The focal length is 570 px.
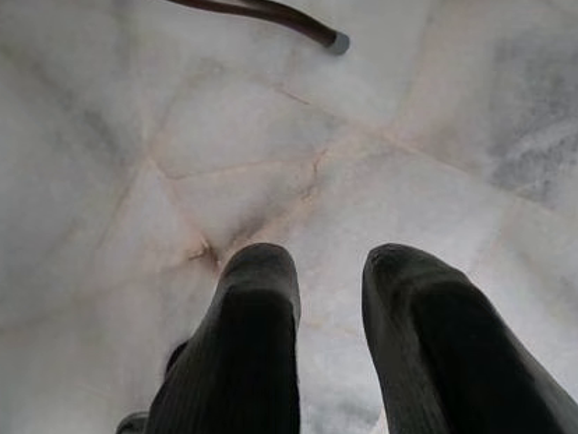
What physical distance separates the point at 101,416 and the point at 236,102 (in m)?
0.41

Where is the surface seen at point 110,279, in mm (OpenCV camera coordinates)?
(-209, 75, 652)

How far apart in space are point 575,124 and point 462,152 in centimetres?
15.1

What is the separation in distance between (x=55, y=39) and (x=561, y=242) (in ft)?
2.22

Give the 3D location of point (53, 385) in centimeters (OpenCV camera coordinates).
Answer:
(-27.0, 19.5, 62.8)

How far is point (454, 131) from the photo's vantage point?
0.72 meters

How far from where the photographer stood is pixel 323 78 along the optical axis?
715mm

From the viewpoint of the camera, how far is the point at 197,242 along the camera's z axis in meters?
0.67

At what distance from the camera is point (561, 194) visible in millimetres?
716

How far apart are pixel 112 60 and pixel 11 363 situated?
387 millimetres

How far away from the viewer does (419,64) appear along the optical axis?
731 mm

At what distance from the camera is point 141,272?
65.6cm

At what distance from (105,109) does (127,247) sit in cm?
17.6

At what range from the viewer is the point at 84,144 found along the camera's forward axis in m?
0.68

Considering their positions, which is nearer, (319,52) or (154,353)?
(154,353)

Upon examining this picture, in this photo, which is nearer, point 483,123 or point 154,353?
point 154,353

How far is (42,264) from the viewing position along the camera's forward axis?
0.65 meters

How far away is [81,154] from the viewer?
0.68 metres

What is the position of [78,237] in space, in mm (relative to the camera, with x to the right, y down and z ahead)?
(-251, 26, 658)

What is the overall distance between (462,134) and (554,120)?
12.0cm
